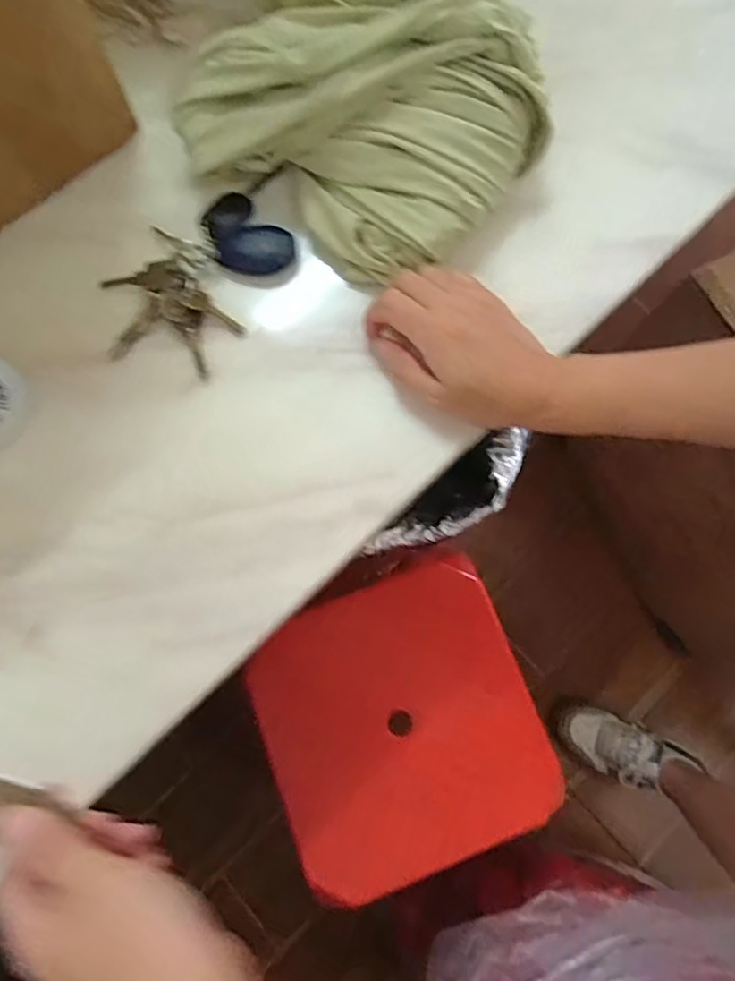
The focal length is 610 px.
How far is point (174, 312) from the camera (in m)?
0.412
